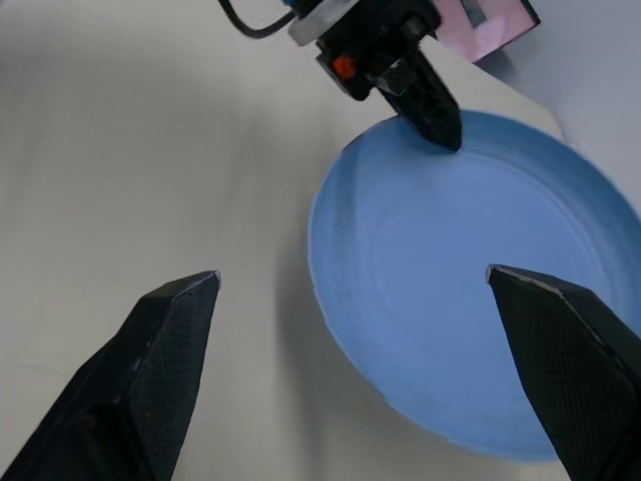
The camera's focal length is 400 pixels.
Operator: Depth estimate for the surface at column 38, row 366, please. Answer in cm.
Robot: 17.9 cm.
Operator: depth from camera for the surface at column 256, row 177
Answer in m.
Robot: 0.295 m.
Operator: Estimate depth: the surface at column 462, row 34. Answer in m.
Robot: 0.856 m.
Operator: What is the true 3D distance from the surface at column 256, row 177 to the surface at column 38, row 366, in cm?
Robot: 17.7 cm.
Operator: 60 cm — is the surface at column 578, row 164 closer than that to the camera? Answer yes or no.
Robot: Yes.
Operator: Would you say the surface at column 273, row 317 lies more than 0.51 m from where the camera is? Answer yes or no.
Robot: No.
